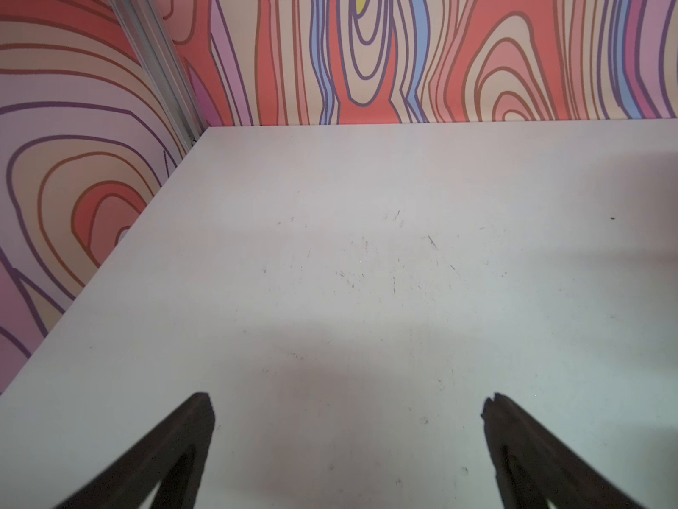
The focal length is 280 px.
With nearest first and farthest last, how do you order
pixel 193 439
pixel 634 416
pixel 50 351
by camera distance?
pixel 193 439 → pixel 634 416 → pixel 50 351

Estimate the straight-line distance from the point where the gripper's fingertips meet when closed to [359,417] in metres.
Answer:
0.093

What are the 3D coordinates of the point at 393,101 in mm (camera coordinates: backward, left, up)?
(-406, -80, 209)

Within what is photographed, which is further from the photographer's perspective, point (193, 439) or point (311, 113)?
point (311, 113)

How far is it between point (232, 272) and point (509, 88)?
419mm

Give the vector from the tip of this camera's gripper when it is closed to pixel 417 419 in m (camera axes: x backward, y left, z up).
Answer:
(-0.077, -0.044, -0.045)

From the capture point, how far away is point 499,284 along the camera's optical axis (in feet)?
0.734

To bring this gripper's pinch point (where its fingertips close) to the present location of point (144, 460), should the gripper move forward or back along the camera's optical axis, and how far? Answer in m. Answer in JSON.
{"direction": "back", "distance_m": 0.027}

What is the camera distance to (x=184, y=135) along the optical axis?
17.14 inches

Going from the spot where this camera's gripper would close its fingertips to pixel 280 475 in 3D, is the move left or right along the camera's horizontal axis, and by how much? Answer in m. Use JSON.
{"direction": "left", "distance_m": 0.037}

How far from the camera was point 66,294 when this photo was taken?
0.298m

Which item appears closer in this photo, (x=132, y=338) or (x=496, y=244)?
(x=132, y=338)

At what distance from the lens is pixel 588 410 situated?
16.6 cm

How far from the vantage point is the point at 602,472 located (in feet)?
0.488

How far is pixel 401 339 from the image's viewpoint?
8.02 inches

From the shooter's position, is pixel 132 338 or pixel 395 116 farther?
pixel 395 116

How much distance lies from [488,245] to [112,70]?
448 millimetres

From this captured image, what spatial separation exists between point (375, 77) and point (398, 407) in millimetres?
382

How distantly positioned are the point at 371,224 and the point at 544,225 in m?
0.160

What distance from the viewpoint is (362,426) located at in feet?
0.570

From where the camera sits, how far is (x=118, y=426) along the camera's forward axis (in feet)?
0.621

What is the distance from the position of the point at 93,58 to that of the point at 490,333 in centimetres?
46.7

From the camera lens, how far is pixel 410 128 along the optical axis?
38.0 cm

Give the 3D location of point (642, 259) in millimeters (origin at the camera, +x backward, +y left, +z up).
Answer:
(-225, -251, -4)

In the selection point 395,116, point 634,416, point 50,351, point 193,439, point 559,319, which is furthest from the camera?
point 395,116

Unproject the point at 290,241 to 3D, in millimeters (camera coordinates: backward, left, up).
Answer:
(-274, 45, 12)

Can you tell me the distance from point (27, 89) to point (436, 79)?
1.442 feet
